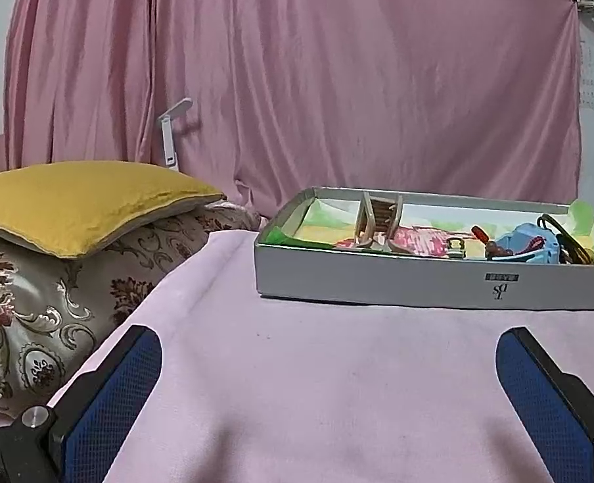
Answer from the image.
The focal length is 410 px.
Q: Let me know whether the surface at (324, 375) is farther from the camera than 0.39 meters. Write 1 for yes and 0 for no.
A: 0
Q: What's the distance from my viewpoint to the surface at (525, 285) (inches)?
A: Approximately 9.4 inches.
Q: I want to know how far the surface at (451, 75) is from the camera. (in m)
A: I'd say 1.231 meters.
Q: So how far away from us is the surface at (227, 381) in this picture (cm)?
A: It's roughly 18.7 centimeters from the lens.
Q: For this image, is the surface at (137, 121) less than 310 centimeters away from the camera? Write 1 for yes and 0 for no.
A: 1
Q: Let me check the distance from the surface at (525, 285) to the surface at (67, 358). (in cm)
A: I'd say 50.4 centimeters.
